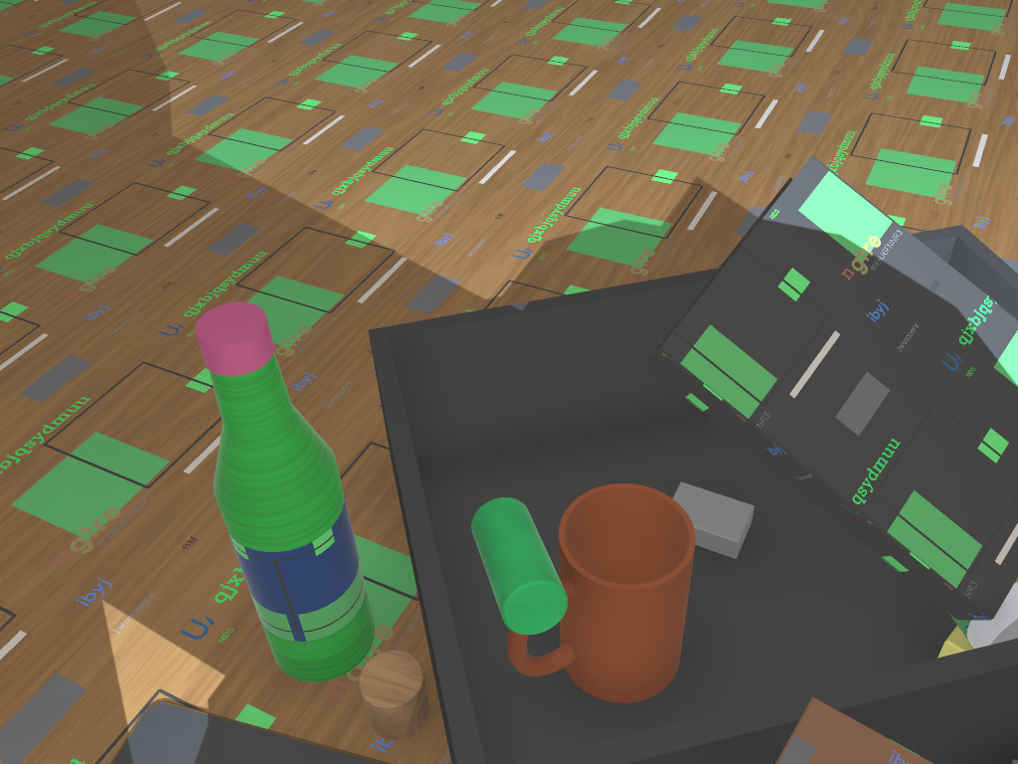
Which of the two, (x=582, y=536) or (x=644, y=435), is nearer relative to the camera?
(x=582, y=536)

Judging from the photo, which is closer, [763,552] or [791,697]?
[791,697]

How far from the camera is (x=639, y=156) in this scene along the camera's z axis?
0.973m

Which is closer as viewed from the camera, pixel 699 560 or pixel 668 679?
pixel 668 679

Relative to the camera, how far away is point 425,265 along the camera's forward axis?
0.842 metres

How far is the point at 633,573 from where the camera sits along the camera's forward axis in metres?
0.541

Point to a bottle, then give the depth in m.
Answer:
(283, 504), 0.443 m

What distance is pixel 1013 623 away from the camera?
1.461 feet

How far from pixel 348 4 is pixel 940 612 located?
1135 millimetres

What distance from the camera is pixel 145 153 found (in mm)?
1025

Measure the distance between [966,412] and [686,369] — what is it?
0.471ft

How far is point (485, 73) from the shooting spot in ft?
3.754

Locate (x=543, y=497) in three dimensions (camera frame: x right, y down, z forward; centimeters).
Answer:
(2.3, 7.6, 62.7)

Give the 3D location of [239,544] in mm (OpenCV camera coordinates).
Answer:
(-132, 79, 465)

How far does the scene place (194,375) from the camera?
2.433ft

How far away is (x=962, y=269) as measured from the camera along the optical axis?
2.062 ft

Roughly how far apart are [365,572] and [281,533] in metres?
0.149

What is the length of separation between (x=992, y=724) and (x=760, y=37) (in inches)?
38.03

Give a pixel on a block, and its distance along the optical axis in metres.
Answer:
[716,518], 0.585 metres
